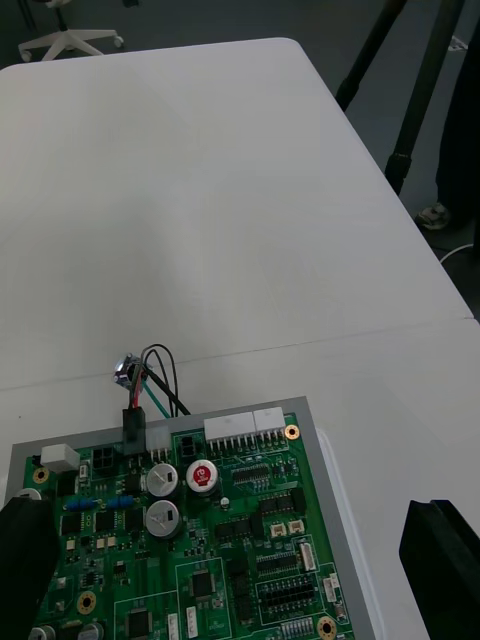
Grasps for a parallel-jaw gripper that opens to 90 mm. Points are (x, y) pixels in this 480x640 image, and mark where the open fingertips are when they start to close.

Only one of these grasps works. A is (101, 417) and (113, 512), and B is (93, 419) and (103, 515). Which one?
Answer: A

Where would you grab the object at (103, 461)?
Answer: [[105, 436], [108, 489]]

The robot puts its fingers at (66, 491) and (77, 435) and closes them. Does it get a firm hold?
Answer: Yes

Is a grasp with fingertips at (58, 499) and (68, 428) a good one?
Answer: Yes

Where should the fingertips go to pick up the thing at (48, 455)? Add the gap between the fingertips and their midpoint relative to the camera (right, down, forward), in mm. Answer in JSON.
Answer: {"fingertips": [[60, 514], [74, 416]], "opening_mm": 58, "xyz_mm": [-100, 85, 236]}

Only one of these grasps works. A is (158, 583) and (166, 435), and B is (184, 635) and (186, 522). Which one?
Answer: A

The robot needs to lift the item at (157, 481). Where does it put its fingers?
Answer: [[161, 553], [164, 458]]

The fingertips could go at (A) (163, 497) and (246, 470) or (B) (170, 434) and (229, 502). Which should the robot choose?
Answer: B

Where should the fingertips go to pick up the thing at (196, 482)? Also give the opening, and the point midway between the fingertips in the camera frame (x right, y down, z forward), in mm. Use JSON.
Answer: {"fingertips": [[169, 428], [228, 512]], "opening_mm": 61, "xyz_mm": [-22, 87, 233]}

